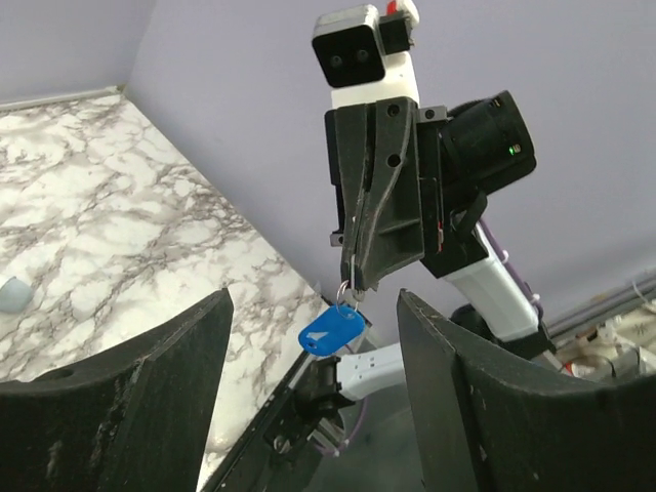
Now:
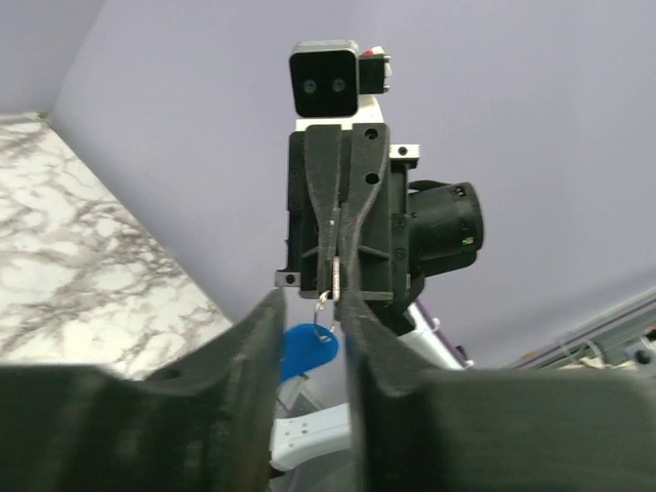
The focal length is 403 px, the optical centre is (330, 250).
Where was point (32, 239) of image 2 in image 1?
[123, 199]
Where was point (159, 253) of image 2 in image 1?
[230, 210]
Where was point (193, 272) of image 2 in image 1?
[260, 227]
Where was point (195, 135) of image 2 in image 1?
[257, 95]
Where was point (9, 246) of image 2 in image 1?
[107, 206]
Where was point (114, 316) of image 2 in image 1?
[196, 266]
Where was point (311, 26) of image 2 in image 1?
out of view
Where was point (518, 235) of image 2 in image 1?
[586, 173]
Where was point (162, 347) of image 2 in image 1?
[239, 294]
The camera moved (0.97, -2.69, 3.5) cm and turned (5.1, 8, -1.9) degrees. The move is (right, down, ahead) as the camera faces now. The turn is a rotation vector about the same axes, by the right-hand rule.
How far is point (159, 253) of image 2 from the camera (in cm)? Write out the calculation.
Match in image 1: (230, 210)
Lens distortion: small
Corrected for the turn = (230, 210) rotated by (-5.1, -8, 1.9) degrees = (169, 241)
Disparity in y = 241 - 253 = -12 px
Pixels from centre = 241 - 250 = -9 px
Depth = (focal length · move down - pixels from centre · move ahead) / disparity = (403 · (-2.69) - (-9) · 3.5) / (-12) = (-1084.07 - (-31.5)) / (-12) = -1052.57 / (-12) = 87.7 cm
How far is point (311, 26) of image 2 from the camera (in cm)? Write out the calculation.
Match in image 1: out of view, so can't triangulate
Depth ≈ 67.2 cm
